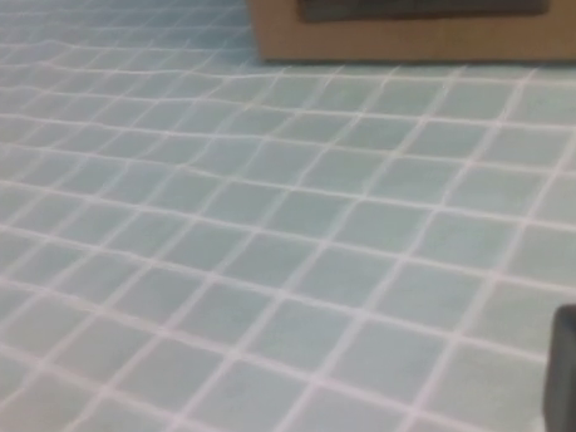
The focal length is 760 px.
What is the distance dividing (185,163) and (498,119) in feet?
0.68

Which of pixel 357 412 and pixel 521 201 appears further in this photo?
pixel 521 201

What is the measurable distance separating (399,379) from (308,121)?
236 millimetres

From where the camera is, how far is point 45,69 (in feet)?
2.44

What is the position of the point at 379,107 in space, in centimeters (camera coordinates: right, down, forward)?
(5.9, -7.0, 48.8)

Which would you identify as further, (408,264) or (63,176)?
(63,176)

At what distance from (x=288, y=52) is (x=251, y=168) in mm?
134

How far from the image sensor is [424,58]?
50.6 centimetres

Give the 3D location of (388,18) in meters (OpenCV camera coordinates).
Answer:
(0.067, -0.132, 0.503)

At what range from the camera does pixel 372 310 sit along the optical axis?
0.35m

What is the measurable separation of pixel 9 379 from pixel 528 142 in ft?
0.97

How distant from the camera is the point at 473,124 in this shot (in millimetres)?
438

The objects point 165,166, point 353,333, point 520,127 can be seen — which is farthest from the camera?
point 165,166

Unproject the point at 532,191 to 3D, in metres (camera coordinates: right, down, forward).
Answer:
(0.122, -0.012, 0.376)

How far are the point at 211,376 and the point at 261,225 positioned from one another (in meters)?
0.11

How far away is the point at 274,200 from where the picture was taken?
1.450 ft

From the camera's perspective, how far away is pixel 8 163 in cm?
59.8

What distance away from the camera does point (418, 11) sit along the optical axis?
1.600 feet

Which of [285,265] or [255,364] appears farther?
[285,265]

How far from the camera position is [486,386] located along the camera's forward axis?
0.965ft

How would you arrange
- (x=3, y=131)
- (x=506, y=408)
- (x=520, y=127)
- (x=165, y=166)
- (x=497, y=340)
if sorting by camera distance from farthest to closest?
1. (x=3, y=131)
2. (x=165, y=166)
3. (x=520, y=127)
4. (x=497, y=340)
5. (x=506, y=408)

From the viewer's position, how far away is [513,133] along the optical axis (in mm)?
419

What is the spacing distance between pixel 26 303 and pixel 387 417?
235 millimetres
